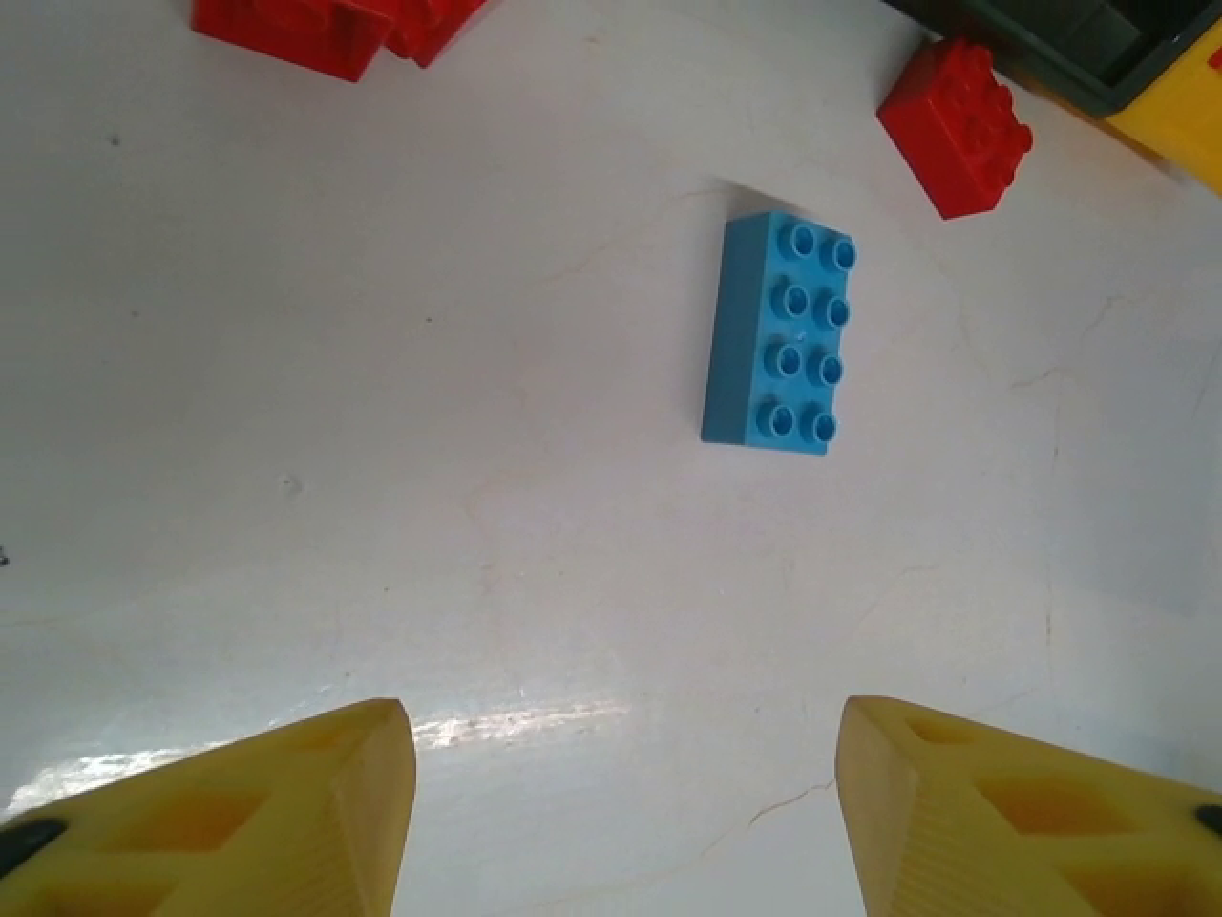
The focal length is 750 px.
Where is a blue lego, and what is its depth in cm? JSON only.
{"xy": [778, 329], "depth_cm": 20.2}
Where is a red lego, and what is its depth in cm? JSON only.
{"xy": [953, 128], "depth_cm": 23.4}
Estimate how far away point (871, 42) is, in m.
0.238
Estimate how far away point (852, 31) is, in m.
0.234
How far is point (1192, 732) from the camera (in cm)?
40.8
